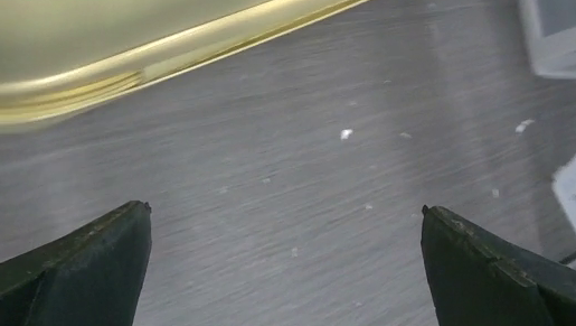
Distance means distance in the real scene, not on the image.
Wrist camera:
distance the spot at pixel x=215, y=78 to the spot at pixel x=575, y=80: 45 cm
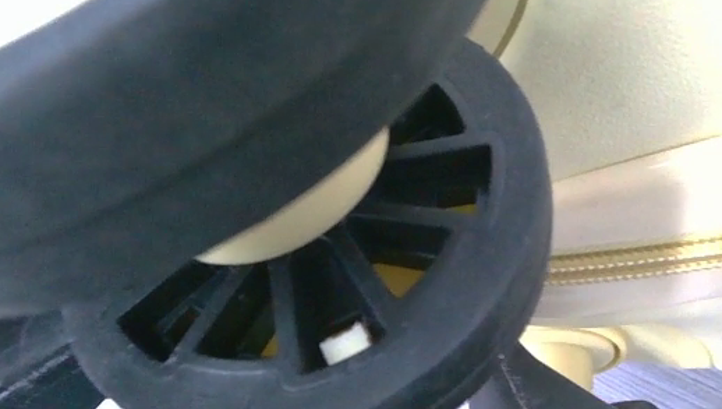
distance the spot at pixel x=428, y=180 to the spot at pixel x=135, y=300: 3 cm
